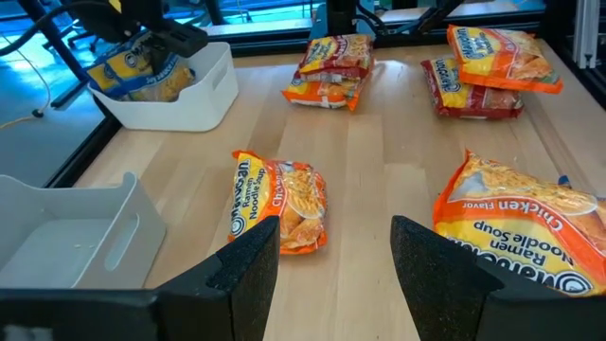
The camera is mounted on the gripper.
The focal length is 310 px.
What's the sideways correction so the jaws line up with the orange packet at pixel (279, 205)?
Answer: left 1.4 inches
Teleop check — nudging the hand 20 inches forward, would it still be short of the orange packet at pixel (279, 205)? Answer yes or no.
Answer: no
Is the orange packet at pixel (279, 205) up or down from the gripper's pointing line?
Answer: down
